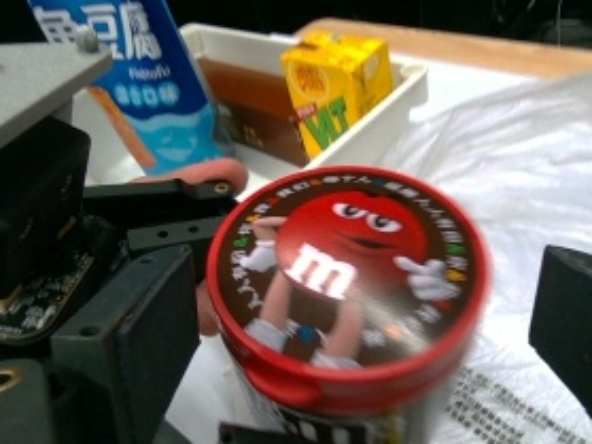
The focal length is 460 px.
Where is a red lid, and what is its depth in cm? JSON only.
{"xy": [349, 270], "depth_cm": 11.4}
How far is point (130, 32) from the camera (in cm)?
31.9
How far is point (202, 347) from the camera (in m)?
0.301
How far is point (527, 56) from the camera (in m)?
0.483
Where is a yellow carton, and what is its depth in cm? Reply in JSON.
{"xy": [338, 75], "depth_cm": 29.3}
